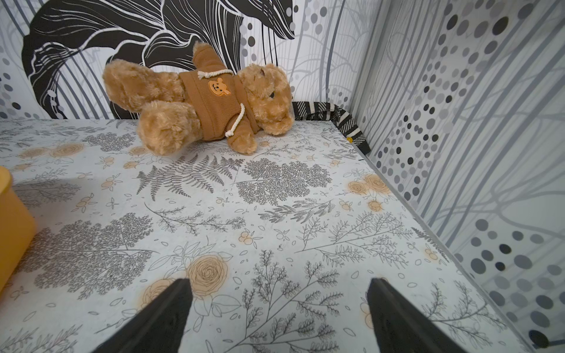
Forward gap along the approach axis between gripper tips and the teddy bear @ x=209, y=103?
Roughly 281 millimetres.
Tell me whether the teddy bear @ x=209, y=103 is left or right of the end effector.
Left.
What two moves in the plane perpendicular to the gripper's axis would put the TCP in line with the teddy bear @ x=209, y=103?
Left 121 millimetres, then up 42 millimetres.
